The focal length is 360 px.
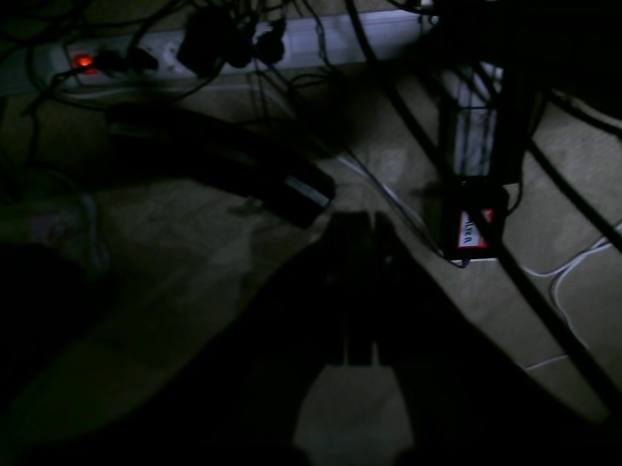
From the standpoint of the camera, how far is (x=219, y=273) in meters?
0.704

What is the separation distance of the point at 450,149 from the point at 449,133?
0.025m

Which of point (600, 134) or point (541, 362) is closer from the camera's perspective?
point (600, 134)

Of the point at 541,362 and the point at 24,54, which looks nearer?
the point at 24,54

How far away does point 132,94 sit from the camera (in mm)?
565

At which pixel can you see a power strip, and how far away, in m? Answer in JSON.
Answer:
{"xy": [169, 57], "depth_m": 0.521}

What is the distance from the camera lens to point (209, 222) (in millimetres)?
660

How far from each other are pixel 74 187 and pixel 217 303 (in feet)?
1.013

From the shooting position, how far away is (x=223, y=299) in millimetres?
727

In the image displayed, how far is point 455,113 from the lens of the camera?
52.2 centimetres

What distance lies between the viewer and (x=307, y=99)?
1.843ft

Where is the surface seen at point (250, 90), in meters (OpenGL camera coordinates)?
(-0.091, 0.219, -0.569)

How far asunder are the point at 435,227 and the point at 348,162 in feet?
0.661

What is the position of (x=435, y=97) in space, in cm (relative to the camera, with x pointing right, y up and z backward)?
(19.0, 20.8, -52.9)

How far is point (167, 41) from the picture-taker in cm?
51.3

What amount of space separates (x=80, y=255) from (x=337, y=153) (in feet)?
1.610

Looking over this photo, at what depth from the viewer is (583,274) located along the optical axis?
27.68 inches

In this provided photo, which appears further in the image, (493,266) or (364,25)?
(493,266)
